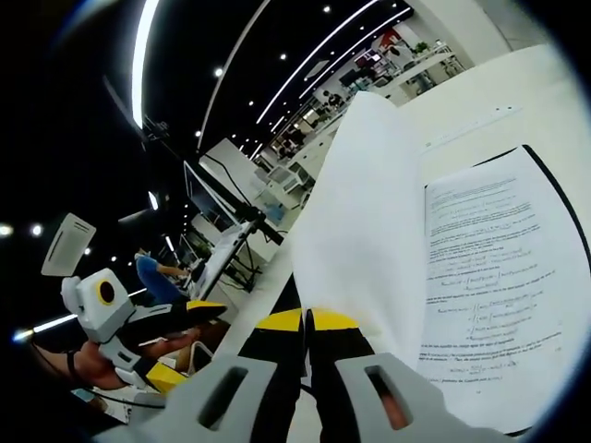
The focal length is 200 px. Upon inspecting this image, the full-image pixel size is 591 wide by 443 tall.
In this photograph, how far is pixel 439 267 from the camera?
15.8cm

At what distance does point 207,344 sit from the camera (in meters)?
1.105

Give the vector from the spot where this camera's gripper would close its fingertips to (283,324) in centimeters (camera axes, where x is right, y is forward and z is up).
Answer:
(-1.3, -3.8, 1.3)

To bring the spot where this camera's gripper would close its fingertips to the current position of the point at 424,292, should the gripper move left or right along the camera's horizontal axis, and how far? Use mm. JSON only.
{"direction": "right", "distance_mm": 111}

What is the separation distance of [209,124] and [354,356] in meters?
4.802

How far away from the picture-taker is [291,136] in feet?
15.825

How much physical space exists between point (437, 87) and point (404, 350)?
3.155ft

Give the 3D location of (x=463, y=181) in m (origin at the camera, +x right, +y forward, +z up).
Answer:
(0.217, 0.193, 0.060)

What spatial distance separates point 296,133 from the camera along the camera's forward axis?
4790 millimetres

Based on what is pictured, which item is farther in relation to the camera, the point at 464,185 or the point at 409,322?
the point at 464,185

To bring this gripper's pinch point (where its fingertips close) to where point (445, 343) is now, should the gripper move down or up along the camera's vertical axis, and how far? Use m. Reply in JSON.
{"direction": "down", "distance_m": 0.031}

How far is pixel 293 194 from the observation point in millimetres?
3489

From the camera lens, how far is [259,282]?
52.9 cm

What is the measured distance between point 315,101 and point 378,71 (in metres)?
2.275

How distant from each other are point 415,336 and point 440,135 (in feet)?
1.339

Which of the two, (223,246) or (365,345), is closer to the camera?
(365,345)

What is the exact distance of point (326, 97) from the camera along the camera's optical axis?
475.0 cm

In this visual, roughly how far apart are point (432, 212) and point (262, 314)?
371 mm

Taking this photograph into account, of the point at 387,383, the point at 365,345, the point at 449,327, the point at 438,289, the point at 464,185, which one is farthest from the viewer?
the point at 464,185

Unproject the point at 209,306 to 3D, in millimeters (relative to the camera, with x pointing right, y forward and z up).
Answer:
(-106, 190, -92)

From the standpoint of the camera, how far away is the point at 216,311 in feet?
0.635

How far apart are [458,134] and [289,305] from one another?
47.6 cm

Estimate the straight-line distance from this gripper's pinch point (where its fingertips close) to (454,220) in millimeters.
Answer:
189

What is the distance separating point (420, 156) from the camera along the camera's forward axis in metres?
0.334

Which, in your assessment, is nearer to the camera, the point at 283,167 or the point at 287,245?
the point at 287,245

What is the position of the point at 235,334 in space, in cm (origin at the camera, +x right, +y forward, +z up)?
(-16.3, 40.5, -26.6)

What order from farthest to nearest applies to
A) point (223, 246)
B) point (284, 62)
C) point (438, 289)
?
1. point (284, 62)
2. point (223, 246)
3. point (438, 289)
